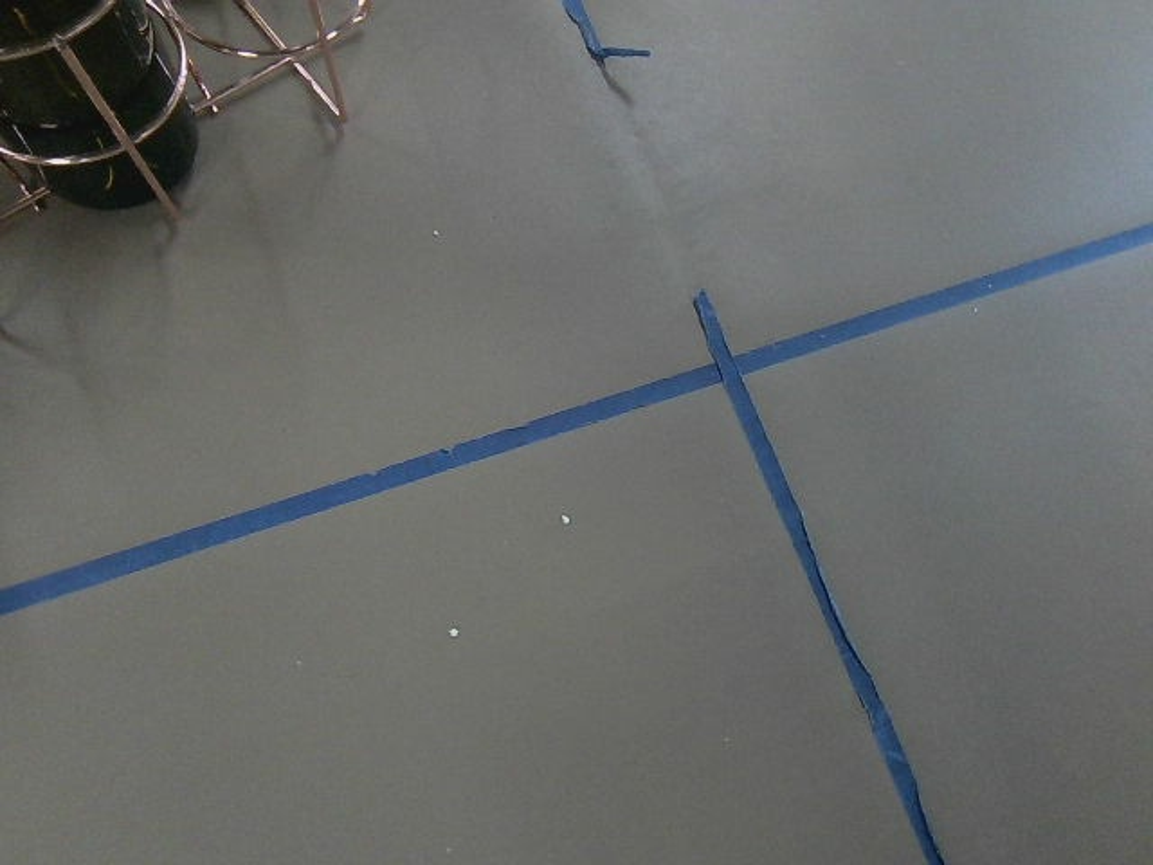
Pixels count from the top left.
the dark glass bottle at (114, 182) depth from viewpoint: 0.343 meters
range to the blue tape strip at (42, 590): 0.322 meters
